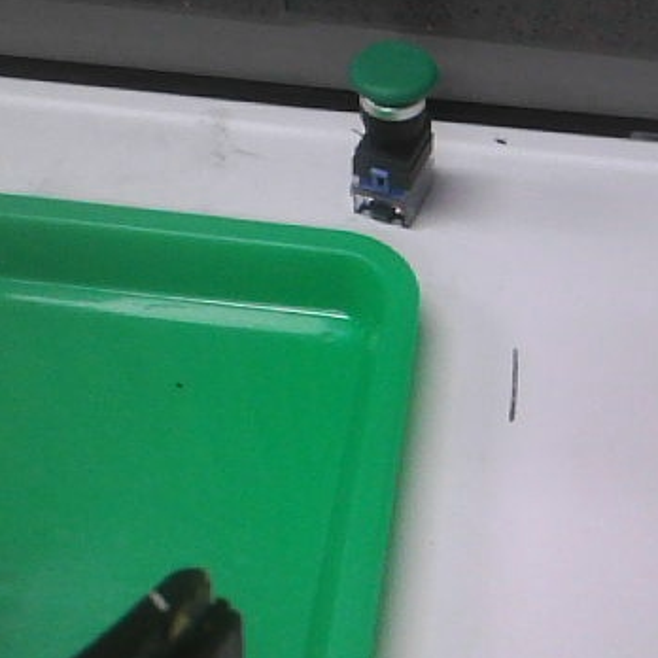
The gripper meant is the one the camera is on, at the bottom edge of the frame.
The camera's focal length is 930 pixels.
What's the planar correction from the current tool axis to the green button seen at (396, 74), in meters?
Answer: left by 0.026 meters, up by 0.051 meters
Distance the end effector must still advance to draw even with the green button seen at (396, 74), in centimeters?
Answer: approximately 31.6 centimeters
